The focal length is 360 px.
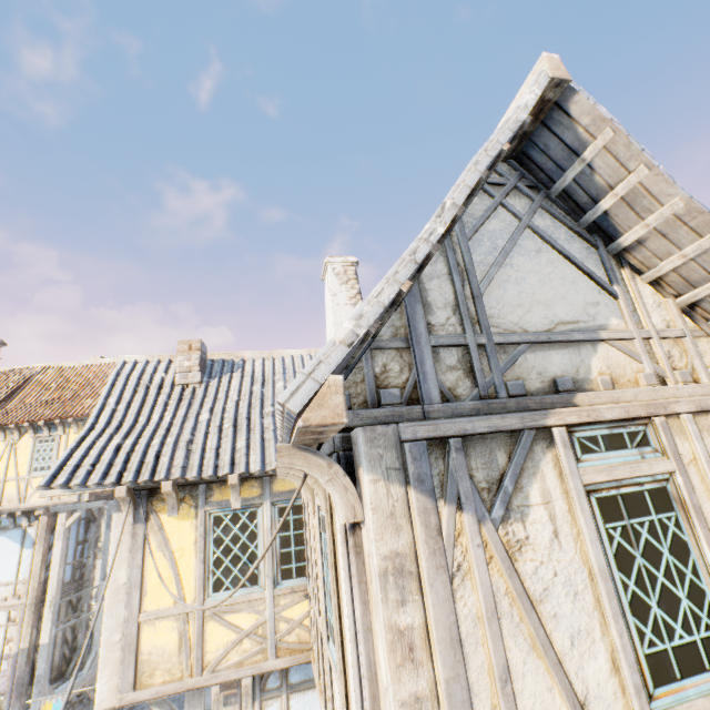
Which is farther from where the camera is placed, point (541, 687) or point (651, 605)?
point (651, 605)

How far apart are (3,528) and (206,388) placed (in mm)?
11546

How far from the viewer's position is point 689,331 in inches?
140

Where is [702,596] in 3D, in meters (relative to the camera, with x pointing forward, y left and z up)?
(2.57, -2.52, -1.75)

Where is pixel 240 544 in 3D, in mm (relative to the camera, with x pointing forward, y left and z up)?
(6016, 1946, -3205)

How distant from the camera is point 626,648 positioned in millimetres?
2303

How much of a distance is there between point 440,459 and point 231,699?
20.8ft

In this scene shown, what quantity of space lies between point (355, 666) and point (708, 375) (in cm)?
400

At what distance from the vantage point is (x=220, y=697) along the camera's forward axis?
7.77 metres

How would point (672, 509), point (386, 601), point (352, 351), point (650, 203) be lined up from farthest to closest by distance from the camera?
point (650, 203) > point (672, 509) > point (386, 601) > point (352, 351)

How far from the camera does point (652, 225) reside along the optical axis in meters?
3.34

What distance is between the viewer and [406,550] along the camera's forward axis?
2270mm

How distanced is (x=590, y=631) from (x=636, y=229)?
136 inches

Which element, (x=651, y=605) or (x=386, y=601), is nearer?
(x=386, y=601)

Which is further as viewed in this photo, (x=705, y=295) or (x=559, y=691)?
(x=705, y=295)

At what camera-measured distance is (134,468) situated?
576cm

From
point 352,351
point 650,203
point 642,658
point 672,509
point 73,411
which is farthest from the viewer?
point 73,411

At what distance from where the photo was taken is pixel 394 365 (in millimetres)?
2818

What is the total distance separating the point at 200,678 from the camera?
5.29 metres

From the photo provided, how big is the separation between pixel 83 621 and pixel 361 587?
59.0 ft

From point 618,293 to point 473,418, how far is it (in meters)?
2.26

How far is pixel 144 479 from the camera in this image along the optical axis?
5.59 metres

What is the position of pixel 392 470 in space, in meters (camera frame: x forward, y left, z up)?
(2.42, -0.25, -0.79)
